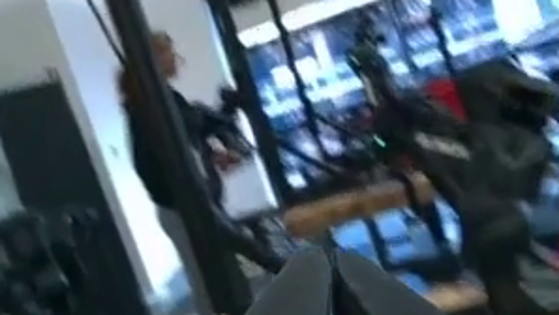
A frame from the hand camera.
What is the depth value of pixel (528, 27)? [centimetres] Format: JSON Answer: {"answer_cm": 431.9}
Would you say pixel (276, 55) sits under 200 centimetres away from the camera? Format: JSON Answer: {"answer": false}
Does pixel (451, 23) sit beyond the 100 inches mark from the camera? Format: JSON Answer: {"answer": true}
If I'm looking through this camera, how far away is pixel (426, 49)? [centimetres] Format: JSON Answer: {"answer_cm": 448.0}
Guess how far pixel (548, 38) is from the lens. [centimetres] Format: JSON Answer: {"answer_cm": 429.6}
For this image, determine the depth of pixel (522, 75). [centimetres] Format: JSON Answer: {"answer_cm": 60.3}
